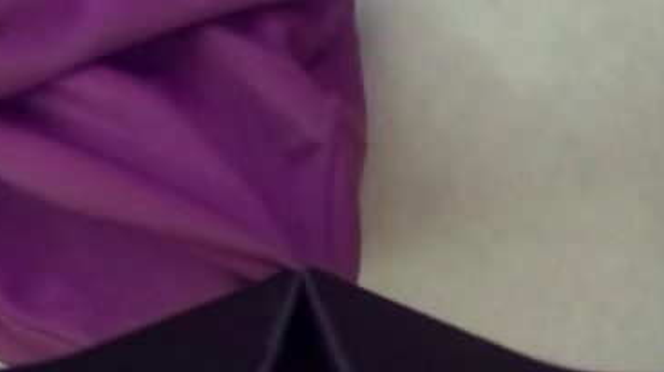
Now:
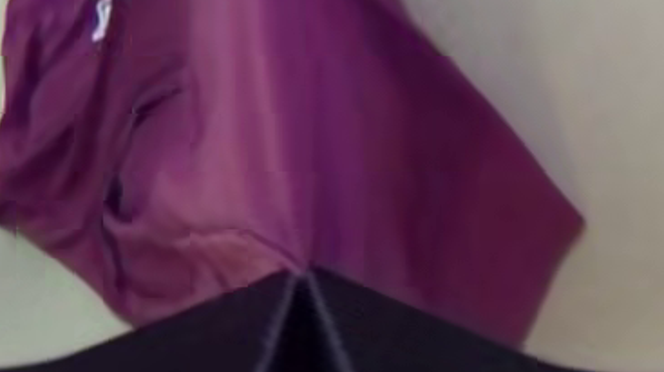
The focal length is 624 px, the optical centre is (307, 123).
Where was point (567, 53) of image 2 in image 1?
out of view
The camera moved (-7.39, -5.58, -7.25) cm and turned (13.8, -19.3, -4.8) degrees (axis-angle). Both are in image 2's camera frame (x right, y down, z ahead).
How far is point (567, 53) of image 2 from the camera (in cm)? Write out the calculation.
Match in image 1: out of view, so can't triangulate
Depth ~ 31.2 cm
